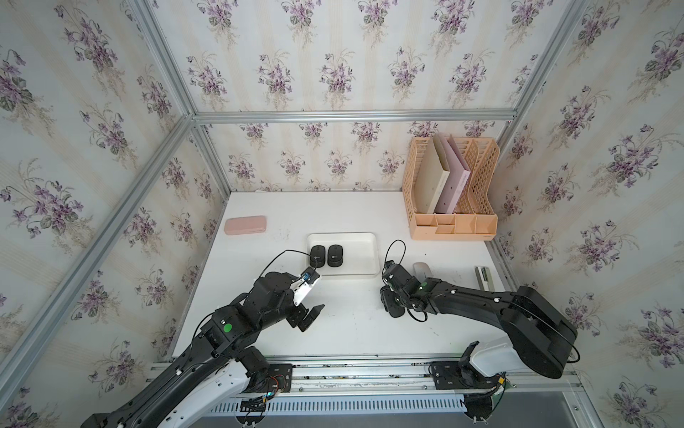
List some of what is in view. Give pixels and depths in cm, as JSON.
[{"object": "small black mouse with logo", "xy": [318, 255], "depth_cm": 97.9}, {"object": "black rounded wireless mouse", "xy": [335, 255], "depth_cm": 97.0}, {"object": "beige folder", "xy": [432, 169], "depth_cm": 102.5}, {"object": "pink rectangular case", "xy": [250, 224], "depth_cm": 107.9}, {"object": "peach desk file organizer", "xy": [474, 217], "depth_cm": 102.4}, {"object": "pink folder", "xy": [460, 171], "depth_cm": 89.4}]
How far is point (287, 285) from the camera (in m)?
0.538
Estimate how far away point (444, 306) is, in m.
0.588
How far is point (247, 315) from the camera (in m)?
0.523
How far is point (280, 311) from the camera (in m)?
0.577
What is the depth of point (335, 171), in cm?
119.3
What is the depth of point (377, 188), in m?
1.262
